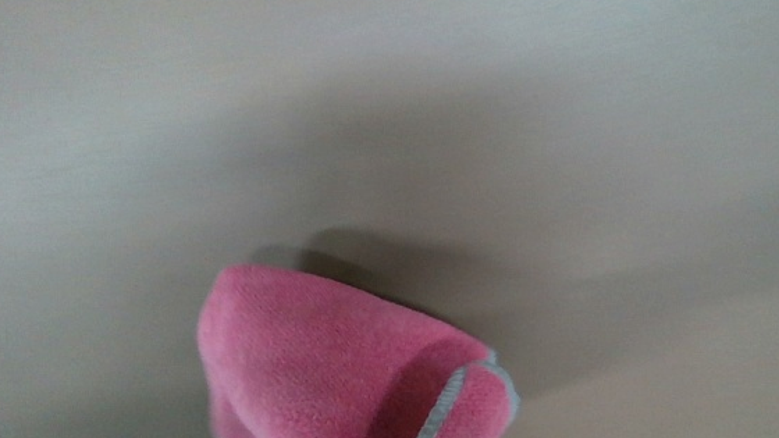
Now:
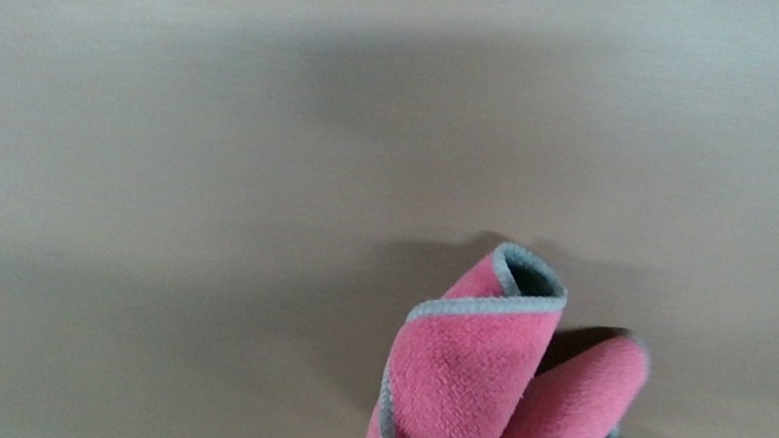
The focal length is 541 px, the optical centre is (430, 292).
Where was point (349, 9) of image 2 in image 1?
[70, 128]
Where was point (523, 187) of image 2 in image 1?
[272, 217]
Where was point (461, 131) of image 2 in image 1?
[201, 191]
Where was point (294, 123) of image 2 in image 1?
[75, 235]
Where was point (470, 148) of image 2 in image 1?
[215, 202]
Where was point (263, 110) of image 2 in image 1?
[47, 233]
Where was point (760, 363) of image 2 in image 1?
[541, 292]
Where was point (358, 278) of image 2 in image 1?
[187, 344]
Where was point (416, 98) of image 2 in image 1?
[155, 178]
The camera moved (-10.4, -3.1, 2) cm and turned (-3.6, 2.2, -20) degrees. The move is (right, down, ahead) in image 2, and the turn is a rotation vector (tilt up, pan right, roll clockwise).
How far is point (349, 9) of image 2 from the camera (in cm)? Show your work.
Match in image 1: (70, 128)
Lens distortion: small
Corrected for the turn = (70, 128) rotated by (3.6, -2.2, 20) degrees = (118, -38)
Disparity in x = 118 - 349 = -231 px
Pixels from centre = 118 - 430 = -312 px
Depth = (focal length * move right - pixels from centre * move ahead) / disparity = (541 * (-10.4) - (-312) * 2) / (-231) = (-5626.4 - (-624)) / (-231) = -5002.4 / (-231) = 21.7 cm
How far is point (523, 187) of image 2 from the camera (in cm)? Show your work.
Match in image 1: (272, 217)
Lens distortion: small
Corrected for the turn = (272, 217) rotated by (3.6, -2.2, 20) degrees = (289, 127)
Disparity in x = 289 - 523 = -234 px
Pixels from centre = 289 - 430 = -141 px
Depth = (focal length * move right - pixels from centre * move ahead) / disparity = (541 * (-10.4) - (-141) * 2) / (-234) = (-5626.4 - (-282)) / (-234) = -5344.4 / (-234) = 22.8 cm
